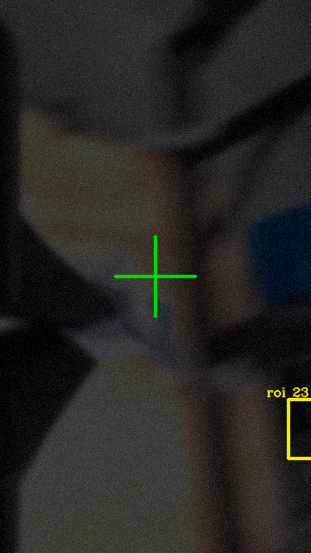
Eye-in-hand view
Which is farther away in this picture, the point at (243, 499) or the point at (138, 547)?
the point at (243, 499)

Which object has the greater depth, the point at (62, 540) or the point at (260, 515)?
the point at (260, 515)

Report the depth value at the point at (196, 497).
642 mm

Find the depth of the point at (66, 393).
74 mm

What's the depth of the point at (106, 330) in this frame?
96 mm

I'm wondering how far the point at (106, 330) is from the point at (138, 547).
579 mm

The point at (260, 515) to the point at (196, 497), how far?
183 mm

